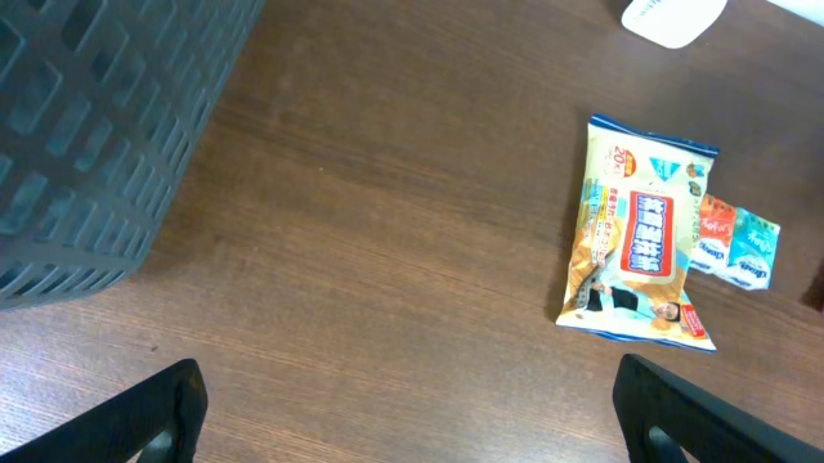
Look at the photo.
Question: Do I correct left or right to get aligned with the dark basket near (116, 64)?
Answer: left

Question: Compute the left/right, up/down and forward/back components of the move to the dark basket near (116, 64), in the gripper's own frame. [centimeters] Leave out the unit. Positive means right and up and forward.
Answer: -13.2, 5.8, 12.9

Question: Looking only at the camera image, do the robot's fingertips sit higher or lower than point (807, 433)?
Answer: Higher.

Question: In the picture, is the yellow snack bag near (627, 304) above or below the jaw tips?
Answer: Above.

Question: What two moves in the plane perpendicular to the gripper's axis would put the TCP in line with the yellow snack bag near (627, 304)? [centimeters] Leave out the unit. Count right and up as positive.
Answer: 19.8, -15.5

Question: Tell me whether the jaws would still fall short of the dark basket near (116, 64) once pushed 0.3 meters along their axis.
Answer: Nope.

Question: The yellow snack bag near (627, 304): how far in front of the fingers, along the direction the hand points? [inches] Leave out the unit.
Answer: 9.6

